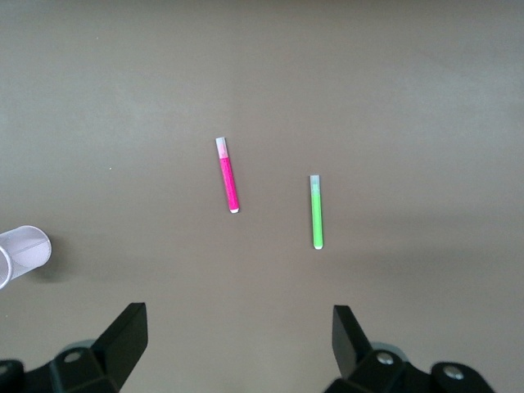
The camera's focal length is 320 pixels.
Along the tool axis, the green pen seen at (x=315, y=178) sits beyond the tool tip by 39.8 cm.
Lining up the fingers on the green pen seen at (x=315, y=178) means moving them 10.5 cm right and 4.8 cm up.
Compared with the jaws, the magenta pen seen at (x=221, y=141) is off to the left.
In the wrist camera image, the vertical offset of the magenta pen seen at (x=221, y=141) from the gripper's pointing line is 11.2 cm up.
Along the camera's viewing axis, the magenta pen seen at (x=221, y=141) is 55.0 cm out.
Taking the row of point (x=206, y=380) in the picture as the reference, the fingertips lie above it.
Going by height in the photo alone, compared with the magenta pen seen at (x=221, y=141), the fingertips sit lower.
